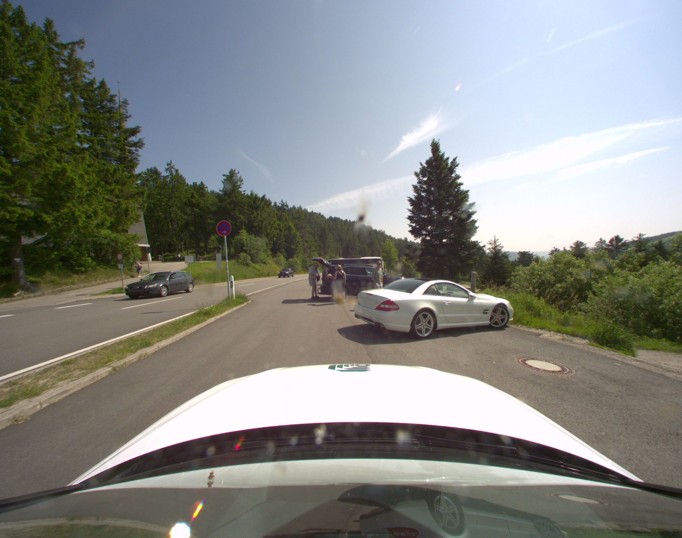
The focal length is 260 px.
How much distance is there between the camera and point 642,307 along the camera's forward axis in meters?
10.1

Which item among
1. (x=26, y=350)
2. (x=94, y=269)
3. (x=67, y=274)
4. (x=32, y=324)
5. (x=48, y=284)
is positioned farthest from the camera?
(x=94, y=269)

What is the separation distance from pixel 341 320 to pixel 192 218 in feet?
216

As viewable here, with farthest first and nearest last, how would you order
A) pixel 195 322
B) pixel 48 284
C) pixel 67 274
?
pixel 67 274
pixel 48 284
pixel 195 322

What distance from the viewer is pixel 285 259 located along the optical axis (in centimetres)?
7487

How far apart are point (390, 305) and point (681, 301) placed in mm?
10883

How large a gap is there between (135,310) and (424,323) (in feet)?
34.0

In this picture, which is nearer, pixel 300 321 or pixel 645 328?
pixel 300 321

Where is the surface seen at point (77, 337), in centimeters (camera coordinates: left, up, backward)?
(597, -155, -568)

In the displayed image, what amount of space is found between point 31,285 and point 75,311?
1375 cm

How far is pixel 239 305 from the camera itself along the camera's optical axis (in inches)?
386

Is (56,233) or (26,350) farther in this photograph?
(56,233)

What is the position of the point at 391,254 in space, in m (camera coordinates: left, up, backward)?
(-4.83, 1.35, -27.03)

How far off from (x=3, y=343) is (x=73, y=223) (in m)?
16.6

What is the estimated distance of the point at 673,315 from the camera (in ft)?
31.2

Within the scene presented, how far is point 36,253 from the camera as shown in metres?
17.6

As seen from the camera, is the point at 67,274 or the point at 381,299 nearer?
the point at 381,299

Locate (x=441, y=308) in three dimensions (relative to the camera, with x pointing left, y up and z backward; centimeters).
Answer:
(-219, -92, -586)

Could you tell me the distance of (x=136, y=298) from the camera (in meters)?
14.2

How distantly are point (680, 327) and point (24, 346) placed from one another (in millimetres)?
18842

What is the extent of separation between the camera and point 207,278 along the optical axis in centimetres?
2931

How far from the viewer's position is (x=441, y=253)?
18.0 meters

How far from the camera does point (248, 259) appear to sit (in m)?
45.4
